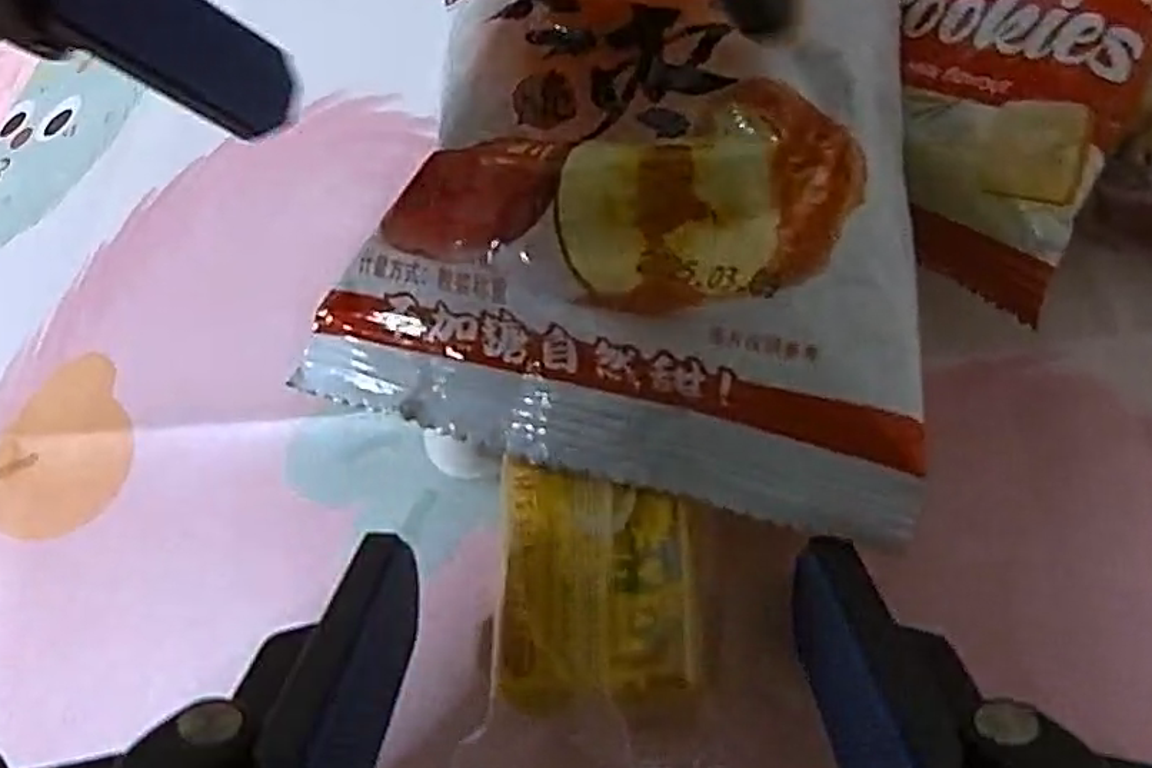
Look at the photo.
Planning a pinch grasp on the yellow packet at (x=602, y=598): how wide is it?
approx. 2.8 centimetres
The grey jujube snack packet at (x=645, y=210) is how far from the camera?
approx. 12.2 centimetres
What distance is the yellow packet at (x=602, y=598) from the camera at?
approx. 11.6 centimetres
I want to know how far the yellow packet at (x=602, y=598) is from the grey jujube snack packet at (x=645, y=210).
approx. 5.4 centimetres
